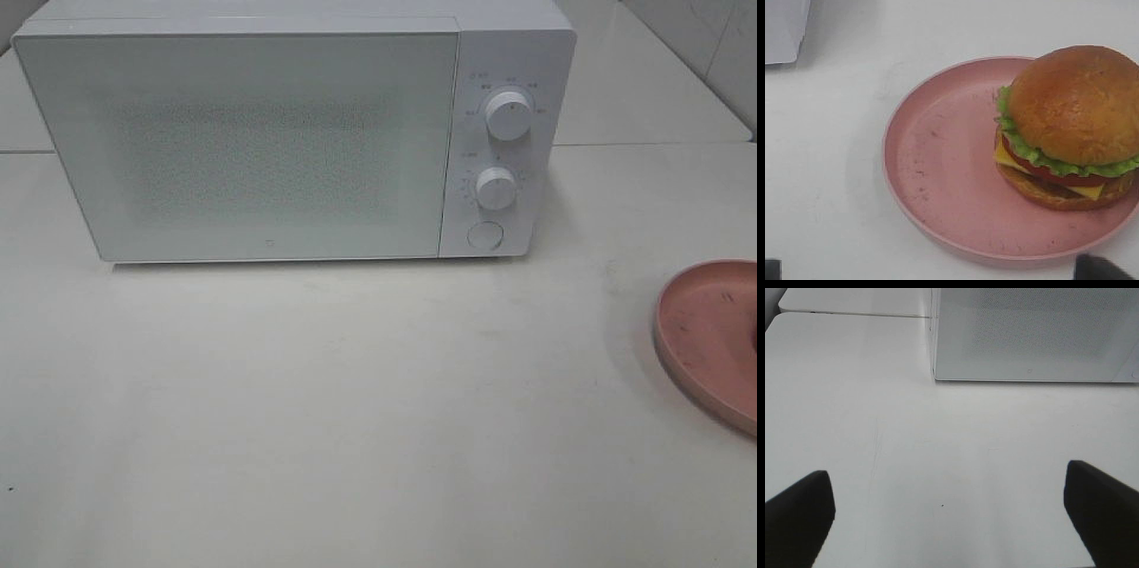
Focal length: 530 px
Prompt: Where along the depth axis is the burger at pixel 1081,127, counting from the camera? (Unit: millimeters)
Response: 347

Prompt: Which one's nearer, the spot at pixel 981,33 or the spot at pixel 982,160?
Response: spot at pixel 982,160

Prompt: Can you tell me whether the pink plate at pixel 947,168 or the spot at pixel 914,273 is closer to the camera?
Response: spot at pixel 914,273

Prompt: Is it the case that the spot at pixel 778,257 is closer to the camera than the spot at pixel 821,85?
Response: Yes

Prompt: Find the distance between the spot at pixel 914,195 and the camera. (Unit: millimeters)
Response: 424

